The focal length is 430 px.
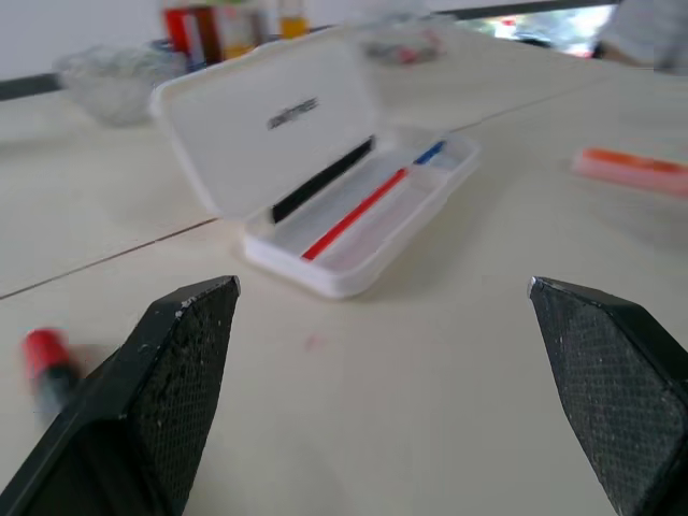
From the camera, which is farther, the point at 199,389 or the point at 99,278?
the point at 99,278

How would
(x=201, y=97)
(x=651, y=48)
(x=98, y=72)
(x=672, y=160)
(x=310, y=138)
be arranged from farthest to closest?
(x=651, y=48) → (x=98, y=72) → (x=672, y=160) → (x=310, y=138) → (x=201, y=97)

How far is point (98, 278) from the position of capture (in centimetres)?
25.0

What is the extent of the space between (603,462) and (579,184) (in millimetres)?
303

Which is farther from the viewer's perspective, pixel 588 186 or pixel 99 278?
pixel 588 186

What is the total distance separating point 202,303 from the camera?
0.08m

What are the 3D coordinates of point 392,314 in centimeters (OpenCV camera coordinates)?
(2.5, 2.9, 21.9)

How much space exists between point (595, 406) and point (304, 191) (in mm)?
244

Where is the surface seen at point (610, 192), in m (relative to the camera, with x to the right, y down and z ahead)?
(0.199, -0.049, 0.317)

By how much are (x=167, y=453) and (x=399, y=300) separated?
6.79 inches

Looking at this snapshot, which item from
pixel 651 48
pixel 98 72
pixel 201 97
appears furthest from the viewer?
pixel 651 48

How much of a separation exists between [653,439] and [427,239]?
0.21m

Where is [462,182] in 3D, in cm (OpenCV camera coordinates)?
(9.1, -5.9, 32.6)

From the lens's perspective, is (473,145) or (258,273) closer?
(258,273)

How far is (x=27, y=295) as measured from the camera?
240mm

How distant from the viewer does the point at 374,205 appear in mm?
299

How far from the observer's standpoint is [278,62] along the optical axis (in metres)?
0.27

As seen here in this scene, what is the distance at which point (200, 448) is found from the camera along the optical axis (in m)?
0.07

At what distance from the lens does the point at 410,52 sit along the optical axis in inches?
22.60

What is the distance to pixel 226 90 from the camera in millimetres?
244

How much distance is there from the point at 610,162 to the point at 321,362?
0.918 ft

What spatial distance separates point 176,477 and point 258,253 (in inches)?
7.62

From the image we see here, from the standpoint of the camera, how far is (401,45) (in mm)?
582
